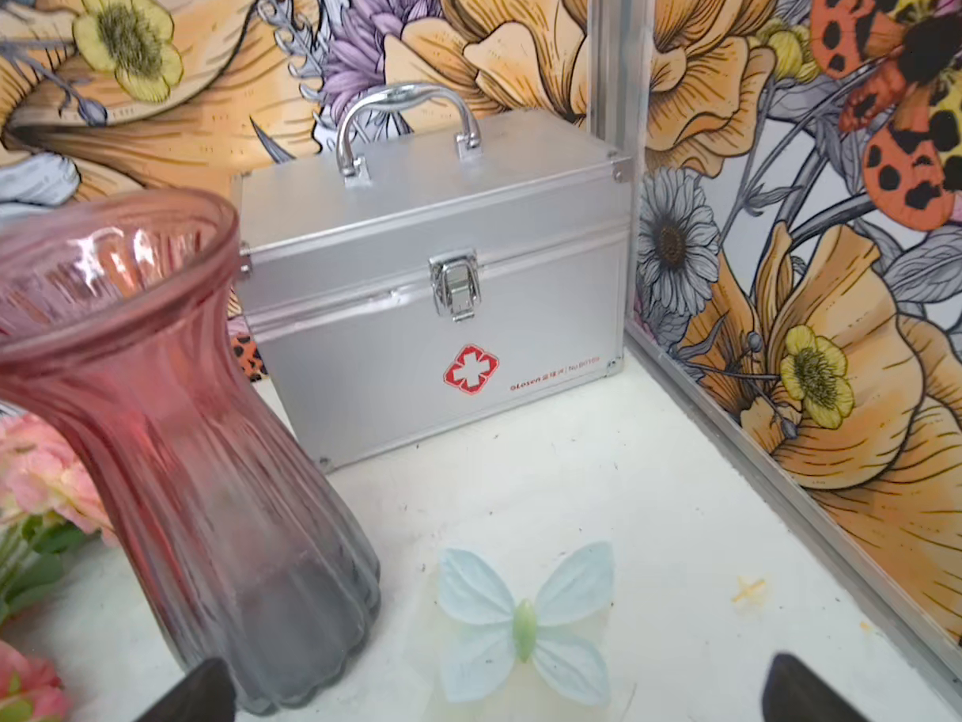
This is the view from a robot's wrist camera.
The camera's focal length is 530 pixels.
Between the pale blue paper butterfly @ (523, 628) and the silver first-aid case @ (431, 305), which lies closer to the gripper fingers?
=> pale blue paper butterfly
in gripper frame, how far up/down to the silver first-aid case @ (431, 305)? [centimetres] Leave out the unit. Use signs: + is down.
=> 2.9
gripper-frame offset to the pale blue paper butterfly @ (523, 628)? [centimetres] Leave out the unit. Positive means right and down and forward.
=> [1.3, 15.6, 13.9]
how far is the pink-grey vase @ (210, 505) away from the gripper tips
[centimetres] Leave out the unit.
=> 15.0
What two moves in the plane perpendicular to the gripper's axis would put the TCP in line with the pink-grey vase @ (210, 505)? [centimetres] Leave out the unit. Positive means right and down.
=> [-10.8, 4.2]
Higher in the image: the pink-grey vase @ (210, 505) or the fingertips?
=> the pink-grey vase @ (210, 505)
